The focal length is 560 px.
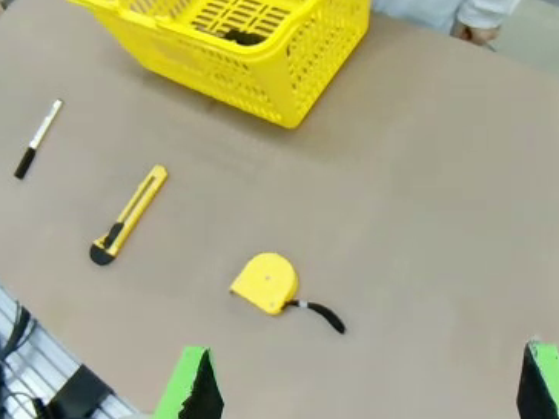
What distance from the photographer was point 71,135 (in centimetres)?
77.8

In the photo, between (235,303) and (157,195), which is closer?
(235,303)

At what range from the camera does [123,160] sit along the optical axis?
2.396 ft

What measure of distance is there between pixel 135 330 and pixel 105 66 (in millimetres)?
424

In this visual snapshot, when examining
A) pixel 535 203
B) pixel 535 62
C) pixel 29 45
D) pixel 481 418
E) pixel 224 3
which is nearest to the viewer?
pixel 481 418

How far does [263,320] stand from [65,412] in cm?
37.9

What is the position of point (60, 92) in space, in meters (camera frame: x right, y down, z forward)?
(-0.349, -0.178, 0.827)

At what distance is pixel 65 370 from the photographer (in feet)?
2.565

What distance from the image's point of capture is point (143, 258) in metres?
0.656

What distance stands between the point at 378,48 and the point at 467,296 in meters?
0.350

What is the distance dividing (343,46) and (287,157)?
0.151 meters

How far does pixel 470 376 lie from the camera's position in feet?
1.656

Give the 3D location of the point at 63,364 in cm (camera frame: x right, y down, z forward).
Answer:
(-33.1, 23.3, 78.7)

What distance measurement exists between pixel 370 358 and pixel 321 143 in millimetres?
262

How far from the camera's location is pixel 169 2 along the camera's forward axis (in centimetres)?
78.2

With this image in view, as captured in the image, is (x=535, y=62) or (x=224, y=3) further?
(x=535, y=62)

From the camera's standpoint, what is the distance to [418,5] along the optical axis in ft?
2.742

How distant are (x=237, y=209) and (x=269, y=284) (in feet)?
0.377

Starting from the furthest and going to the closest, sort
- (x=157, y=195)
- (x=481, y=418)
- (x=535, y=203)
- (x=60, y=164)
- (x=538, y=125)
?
(x=60, y=164)
(x=157, y=195)
(x=538, y=125)
(x=535, y=203)
(x=481, y=418)

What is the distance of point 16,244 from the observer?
2.361ft

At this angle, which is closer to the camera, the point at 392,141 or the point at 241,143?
the point at 392,141

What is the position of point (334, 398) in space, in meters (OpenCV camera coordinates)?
(0.050, 0.187, 0.531)

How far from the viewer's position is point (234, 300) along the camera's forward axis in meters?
0.604
